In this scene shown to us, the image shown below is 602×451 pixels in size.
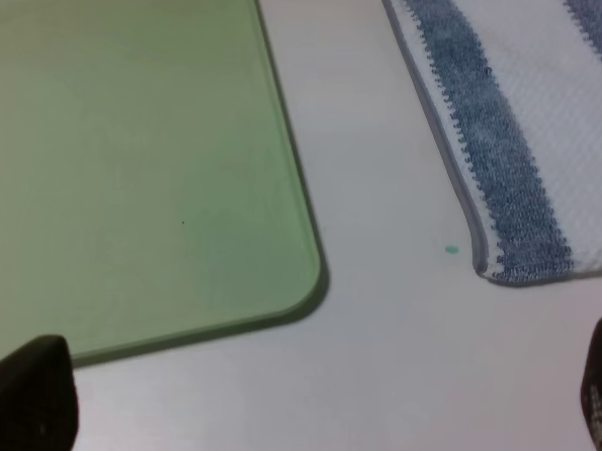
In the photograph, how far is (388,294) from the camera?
38.8 centimetres

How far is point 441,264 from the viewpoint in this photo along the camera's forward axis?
39.9 cm

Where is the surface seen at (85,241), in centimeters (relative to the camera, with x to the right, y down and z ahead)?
(-14.5, 1.1, 41.6)

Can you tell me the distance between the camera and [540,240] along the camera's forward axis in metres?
0.39

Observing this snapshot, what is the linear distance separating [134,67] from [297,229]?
21.1 cm

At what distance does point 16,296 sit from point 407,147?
0.935 feet

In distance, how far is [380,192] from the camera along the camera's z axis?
1.418 ft

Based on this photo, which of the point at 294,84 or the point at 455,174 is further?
the point at 294,84

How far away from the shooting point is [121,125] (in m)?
0.47

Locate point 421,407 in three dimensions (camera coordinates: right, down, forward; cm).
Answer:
(6.8, 10.2, 34.9)

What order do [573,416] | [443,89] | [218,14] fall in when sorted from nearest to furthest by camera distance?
[573,416]
[443,89]
[218,14]

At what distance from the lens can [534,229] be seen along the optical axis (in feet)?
1.31

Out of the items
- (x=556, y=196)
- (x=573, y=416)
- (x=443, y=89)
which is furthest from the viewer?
(x=443, y=89)

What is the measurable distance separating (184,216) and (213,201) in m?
0.02

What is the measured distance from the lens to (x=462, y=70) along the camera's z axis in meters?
0.47

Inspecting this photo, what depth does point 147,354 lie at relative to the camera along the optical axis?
1.222 ft

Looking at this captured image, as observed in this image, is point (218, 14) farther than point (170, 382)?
Yes

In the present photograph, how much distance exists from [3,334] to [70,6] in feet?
1.04

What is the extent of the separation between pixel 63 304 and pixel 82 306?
1.3cm

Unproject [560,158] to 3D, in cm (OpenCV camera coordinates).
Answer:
(17.9, -4.7, 42.9)

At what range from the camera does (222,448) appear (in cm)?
34.1

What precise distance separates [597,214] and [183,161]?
0.28 m

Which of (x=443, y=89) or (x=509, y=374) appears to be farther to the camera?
(x=443, y=89)
